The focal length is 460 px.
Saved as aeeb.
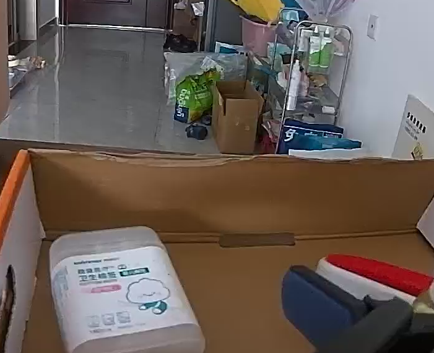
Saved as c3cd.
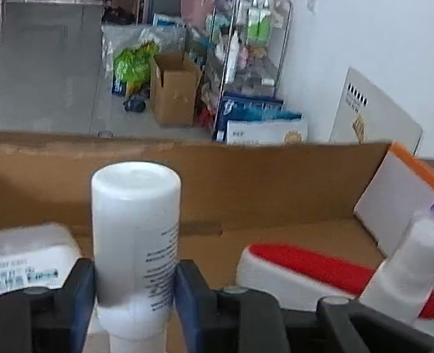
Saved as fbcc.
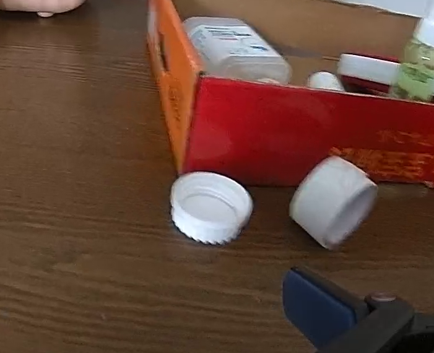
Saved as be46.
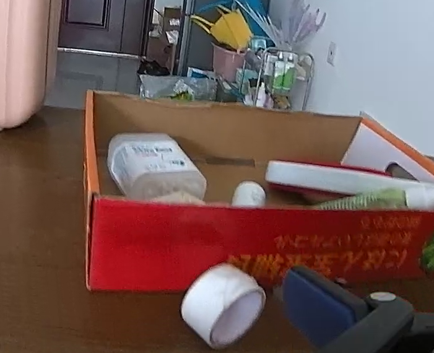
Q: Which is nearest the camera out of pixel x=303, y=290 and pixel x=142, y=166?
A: Pixel x=303, y=290.
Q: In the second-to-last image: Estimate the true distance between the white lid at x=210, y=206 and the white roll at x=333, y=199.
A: approx 6.4 cm
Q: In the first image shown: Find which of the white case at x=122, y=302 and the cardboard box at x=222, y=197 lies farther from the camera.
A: My answer is the cardboard box.
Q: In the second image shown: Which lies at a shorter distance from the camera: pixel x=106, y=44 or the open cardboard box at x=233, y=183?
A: The open cardboard box at x=233, y=183 is closer to the camera.
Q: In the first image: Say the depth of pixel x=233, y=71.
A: Looks like 258.2 cm.
